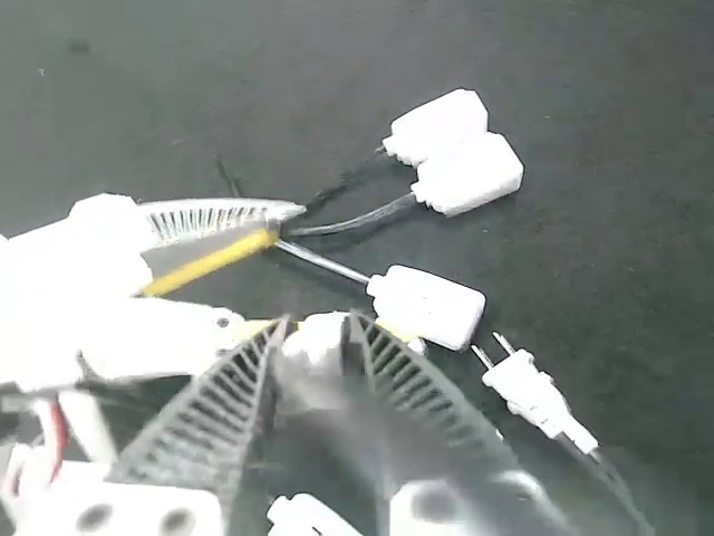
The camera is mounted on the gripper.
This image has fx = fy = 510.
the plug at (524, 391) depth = 23 centimetres
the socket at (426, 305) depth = 26 centimetres
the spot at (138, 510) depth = 7 centimetres
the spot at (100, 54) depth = 41 centimetres
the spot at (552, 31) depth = 34 centimetres
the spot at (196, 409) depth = 9 centimetres
